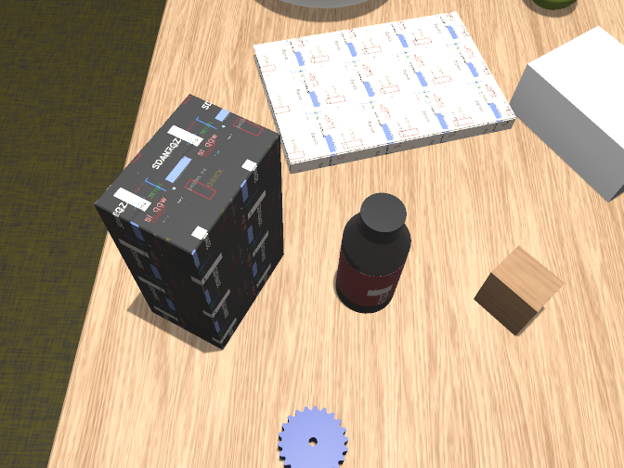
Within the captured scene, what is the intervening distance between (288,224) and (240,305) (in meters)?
0.10

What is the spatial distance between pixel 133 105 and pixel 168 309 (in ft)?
4.73

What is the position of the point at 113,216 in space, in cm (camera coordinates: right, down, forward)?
(-10.9, -0.9, 33.0)

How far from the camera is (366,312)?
1.535 feet

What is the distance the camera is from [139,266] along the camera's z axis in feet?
1.26

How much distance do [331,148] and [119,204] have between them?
24.3 cm

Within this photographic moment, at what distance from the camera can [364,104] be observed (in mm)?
557

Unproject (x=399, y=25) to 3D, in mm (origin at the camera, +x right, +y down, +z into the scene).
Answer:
(90, -215, 611)

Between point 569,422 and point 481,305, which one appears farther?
point 481,305

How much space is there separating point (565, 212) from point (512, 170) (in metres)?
0.06

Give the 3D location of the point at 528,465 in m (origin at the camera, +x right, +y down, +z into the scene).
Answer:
(0.153, 0.163, 0.416)

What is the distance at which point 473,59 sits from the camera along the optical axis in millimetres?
590

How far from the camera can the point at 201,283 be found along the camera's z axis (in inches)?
13.69

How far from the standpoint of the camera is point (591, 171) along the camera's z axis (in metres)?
0.53

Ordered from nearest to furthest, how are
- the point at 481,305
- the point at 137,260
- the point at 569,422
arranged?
1. the point at 137,260
2. the point at 569,422
3. the point at 481,305

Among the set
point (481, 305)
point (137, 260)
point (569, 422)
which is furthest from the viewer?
point (481, 305)

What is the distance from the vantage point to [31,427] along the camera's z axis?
129.2 cm

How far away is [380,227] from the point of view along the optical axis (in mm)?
377

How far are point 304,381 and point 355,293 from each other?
7.5 cm

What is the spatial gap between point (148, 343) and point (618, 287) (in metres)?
0.38

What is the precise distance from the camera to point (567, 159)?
1.787 ft
